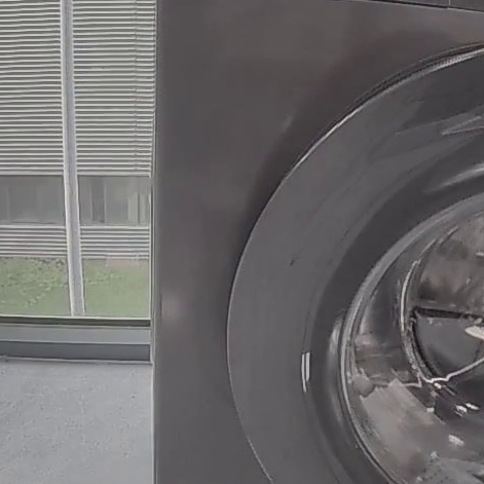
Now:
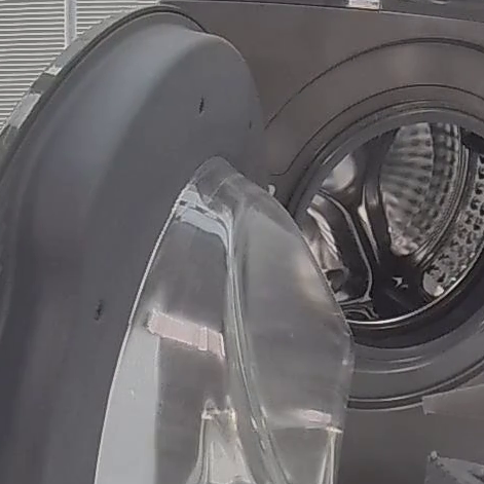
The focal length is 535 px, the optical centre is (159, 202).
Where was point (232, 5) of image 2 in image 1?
out of view
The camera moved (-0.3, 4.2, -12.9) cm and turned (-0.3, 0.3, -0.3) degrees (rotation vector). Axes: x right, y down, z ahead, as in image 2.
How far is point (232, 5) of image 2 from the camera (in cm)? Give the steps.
In image 1: out of view, so can't triangulate
Depth by eye ≈ 48.4 cm
